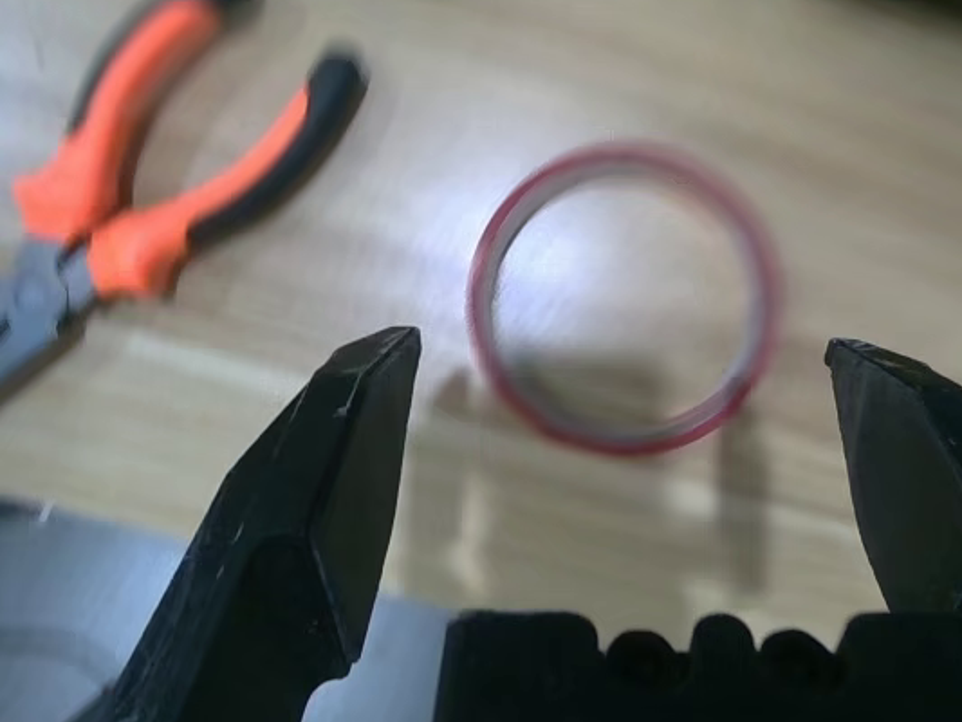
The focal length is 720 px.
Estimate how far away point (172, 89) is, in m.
0.20
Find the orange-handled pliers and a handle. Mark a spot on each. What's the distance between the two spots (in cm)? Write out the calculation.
Orange-handled pliers: at (91, 248), depth ≈ 19.5 cm
Handle: at (138, 251), depth ≈ 19.3 cm
Difference across the image ≈ 1.4 cm
Depth difference = 19.5 − 19.3 = 0.2 cm
Total distance = √(difference across the image² + depth difference²) = √(1.4² + 0.2²) = 1.4 cm
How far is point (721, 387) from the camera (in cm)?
21.1
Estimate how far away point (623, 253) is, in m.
0.21
